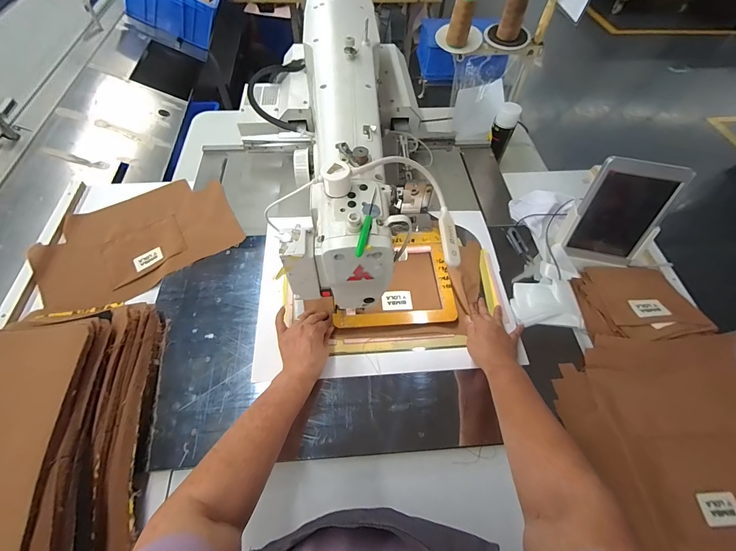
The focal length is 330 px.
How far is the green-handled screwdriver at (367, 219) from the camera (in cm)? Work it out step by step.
Edge pixels: (374, 189), (361, 255)
Physical size across the view ≈ 8.9 cm
Size in the image = √((374 - 361)² + (255 - 189)²) = 67 px
Depth = focal length · physical size / size in the image = 330 · 8.9 / 67 = 43.8 cm
